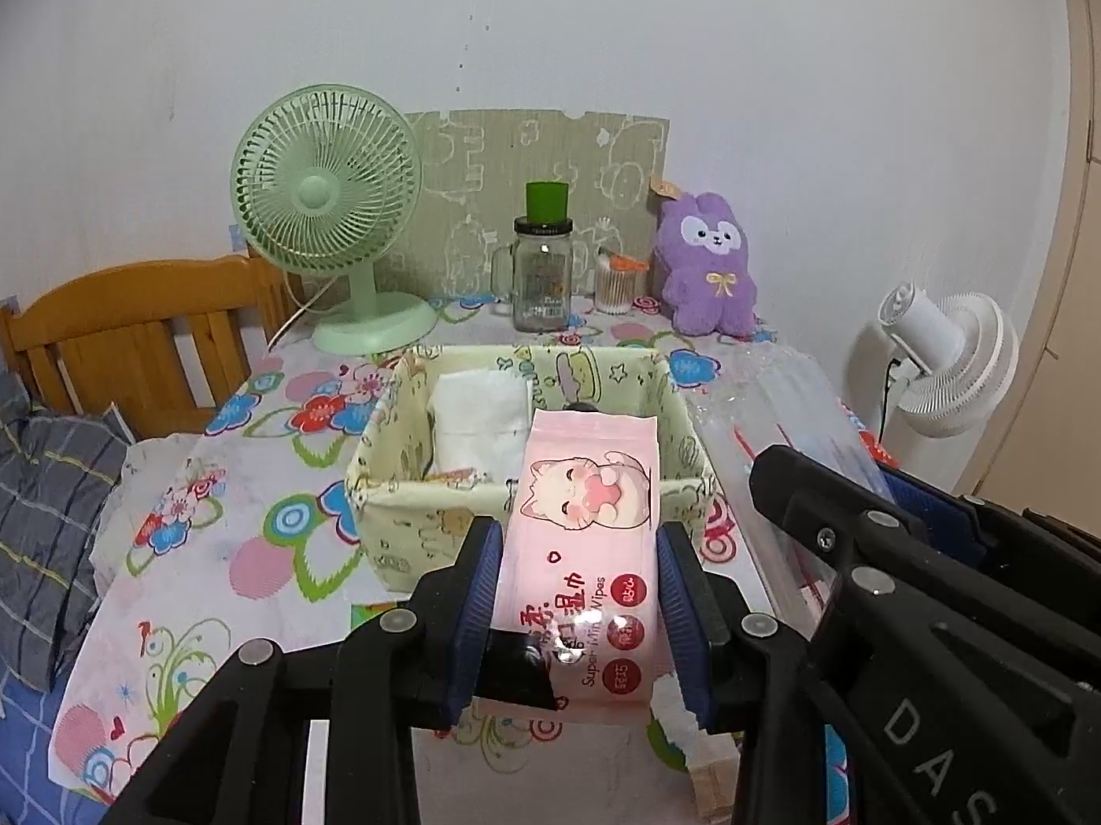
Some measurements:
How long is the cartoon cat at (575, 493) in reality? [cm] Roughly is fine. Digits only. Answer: 3
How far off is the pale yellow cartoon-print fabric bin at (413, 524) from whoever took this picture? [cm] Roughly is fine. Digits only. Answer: 24
